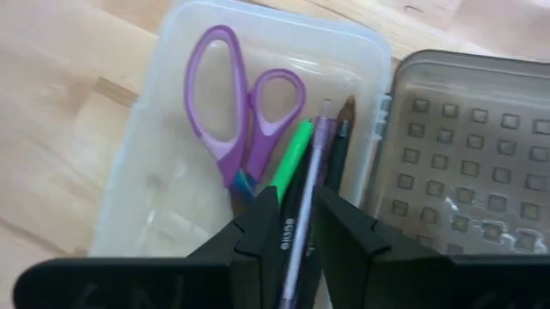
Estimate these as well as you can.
For the arm to point straight at the dark pencil at pixel column 341, row 142, its up/down shift in the gripper's own frame is 0.1 centimetres up.
Seen from the wrist camera, the dark pencil at pixel column 341, row 142 is offset from the fingertips by 3.3 centimetres to the right.
Projected onto the approach axis, the distance from the fingertips to the green pen at pixel column 292, row 163 comes to 6.4 centimetres.
The fingertips would draw level with the dark pencil at pixel column 341, row 142 after a forward move of 7.2 centimetres.
